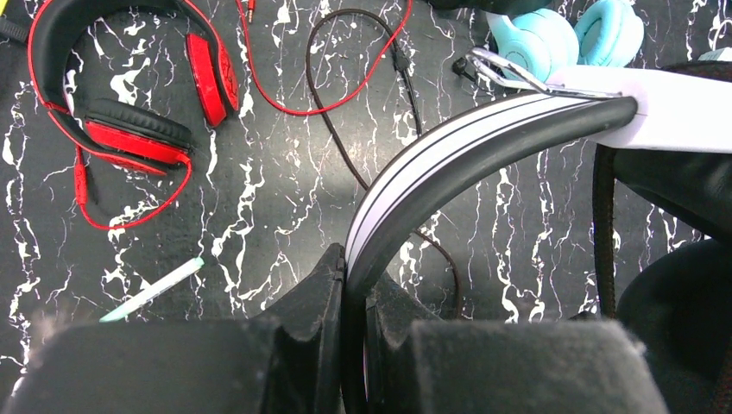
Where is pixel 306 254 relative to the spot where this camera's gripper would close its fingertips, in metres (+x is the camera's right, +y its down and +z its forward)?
(-0.060, 0.034, 0.290)

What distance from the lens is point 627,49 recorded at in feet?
1.388

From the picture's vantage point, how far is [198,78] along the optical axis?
326 mm

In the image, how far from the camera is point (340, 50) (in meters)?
0.432

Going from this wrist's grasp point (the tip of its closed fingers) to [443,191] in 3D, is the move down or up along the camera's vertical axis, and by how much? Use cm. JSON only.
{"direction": "up", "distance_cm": 2.2}

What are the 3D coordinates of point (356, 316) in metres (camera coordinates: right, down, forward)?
(-0.001, 0.029, 0.100)

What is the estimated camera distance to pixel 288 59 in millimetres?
422

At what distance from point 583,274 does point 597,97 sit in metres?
0.509

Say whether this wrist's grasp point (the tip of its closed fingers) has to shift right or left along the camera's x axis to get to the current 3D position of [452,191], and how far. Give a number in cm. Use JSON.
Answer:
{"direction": "right", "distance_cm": 2.5}

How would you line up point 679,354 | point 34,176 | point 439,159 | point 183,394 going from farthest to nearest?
point 34,176
point 679,354
point 439,159
point 183,394

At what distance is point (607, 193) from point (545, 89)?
0.232 feet

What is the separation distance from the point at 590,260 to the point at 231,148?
49.4 cm

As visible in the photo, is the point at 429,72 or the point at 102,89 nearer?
the point at 102,89

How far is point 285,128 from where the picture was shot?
42.6cm

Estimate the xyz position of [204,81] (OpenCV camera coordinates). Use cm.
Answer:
(-13.8, -11.5, 33.0)

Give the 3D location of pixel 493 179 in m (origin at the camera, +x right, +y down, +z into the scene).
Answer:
(0.172, -0.040, 0.478)

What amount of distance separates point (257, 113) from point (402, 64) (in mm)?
179

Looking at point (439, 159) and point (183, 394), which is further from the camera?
point (439, 159)

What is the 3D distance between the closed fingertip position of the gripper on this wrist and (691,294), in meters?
0.147

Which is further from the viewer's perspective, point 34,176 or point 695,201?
point 34,176

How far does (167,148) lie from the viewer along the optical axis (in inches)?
13.35

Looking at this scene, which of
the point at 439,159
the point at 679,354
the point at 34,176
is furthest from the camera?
the point at 34,176

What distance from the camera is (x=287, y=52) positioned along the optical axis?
1.380 ft

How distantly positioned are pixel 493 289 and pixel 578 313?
0.126 meters

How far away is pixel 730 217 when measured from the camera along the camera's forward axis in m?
0.101

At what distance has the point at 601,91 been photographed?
0.090m

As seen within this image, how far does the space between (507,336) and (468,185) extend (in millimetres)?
61
